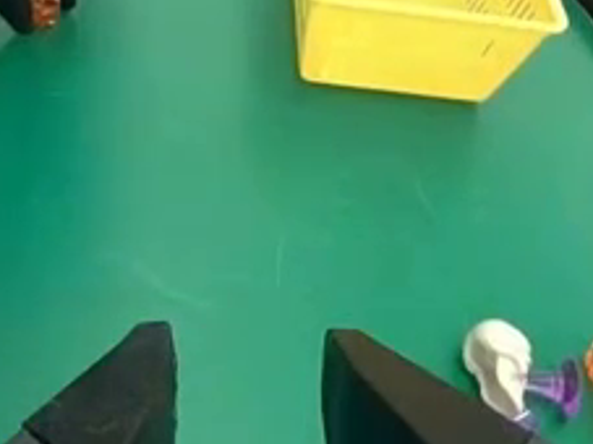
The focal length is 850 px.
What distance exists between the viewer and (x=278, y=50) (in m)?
0.42

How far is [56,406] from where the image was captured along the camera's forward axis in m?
0.08

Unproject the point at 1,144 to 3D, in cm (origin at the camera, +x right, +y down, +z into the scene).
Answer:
(-12.4, -3.2, 33.8)

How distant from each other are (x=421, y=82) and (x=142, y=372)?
0.34 metres

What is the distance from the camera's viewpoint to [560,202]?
39.6cm

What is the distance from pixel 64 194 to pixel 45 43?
95mm

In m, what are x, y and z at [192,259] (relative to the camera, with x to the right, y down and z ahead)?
(-0.041, 0.015, 0.325)

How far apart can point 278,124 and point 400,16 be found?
0.07m

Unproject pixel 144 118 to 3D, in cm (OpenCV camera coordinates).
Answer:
(-6.8, -4.6, 36.9)

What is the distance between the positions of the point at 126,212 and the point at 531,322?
16.4 cm

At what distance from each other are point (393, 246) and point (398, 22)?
9.8 centimetres

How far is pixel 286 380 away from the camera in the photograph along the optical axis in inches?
11.85

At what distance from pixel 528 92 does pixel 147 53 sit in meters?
0.19

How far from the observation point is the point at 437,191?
1.249 feet

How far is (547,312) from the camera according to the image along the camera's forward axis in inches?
13.79

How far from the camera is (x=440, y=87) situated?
41.4 centimetres

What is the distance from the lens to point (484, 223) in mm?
375

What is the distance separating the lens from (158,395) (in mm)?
83
